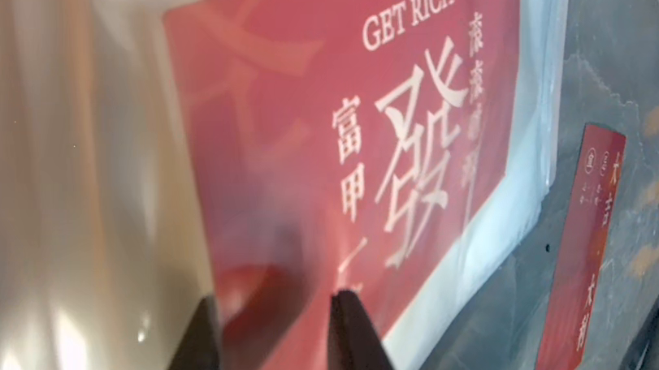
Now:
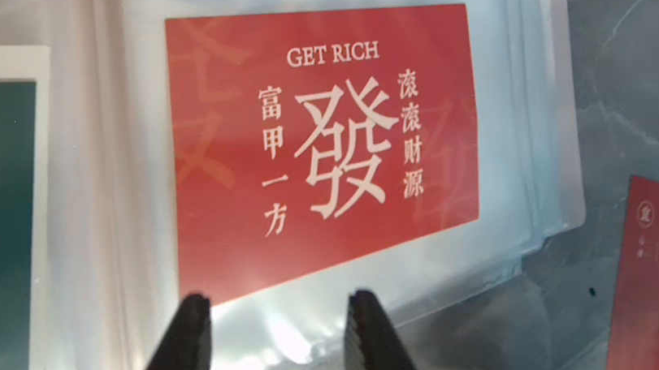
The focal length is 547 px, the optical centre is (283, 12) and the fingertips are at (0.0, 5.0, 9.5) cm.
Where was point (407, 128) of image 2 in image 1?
[473, 97]
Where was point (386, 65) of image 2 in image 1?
[460, 12]
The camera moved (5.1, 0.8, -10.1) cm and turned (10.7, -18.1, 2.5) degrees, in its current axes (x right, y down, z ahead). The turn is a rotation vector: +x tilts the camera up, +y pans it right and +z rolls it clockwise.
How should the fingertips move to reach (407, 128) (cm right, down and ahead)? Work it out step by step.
In image 1: (473, 97)
Lens distortion: small
Without the rotation = (473, 97) rotated by (-10.7, 18.1, -2.5) degrees = (725, 220)
Disparity in x = 725 - 407 = 318 px
Pixels from centre = 725 - 283 = 442 px
Depth = (focal length * move right - pixels from centre * move ahead) / disparity = (547 * 5.1 - 442 * (-10.1)) / 318 = (2789.7 - (-4464.2)) / 318 = 7253.9 / 318 = 22.8 cm
Right of the camera: about 5.2 cm
Down from the camera: about 4.5 cm
Offset = (right, down, depth) - fingertips = (5.2, 4.5, 22.8) - (0.0, 5.0, 9.5) = (5.2, -0.5, 13.3) cm
Between the fingers? no
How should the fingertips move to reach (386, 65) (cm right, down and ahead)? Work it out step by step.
In image 1: (460, 12)
Lens distortion: small
Without the rotation = (460, 12) rotated by (-10.7, 18.1, -2.5) degrees = (689, 112)
Disparity in x = 689 - 386 = 303 px
Pixels from centre = 689 - 283 = 406 px
Depth = (focal length * move right - pixels from centre * move ahead) / disparity = (547 * 5.1 - 406 * (-10.1)) / 303 = (2789.7 - (-4100.6)) / 303 = 6890.3 / 303 = 22.7 cm
Right of the camera: about 4.3 cm
Down from the camera: about 2.0 cm
Offset = (right, down, depth) - fingertips = (4.3, 2.0, 22.7) - (0.0, 5.0, 9.5) = (4.3, -3.0, 13.2) cm
Between the fingers? no
